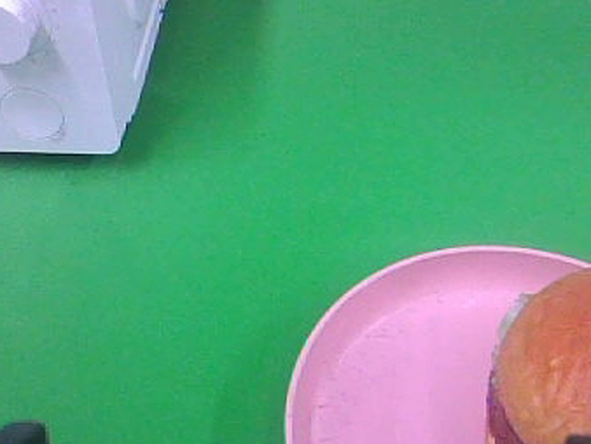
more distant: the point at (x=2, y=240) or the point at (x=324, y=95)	the point at (x=324, y=95)
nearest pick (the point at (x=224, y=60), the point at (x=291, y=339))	the point at (x=291, y=339)
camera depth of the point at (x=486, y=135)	21.6 in
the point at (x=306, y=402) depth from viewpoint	15.9 in
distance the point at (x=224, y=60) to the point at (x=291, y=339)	9.8 in
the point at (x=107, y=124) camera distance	19.8 in
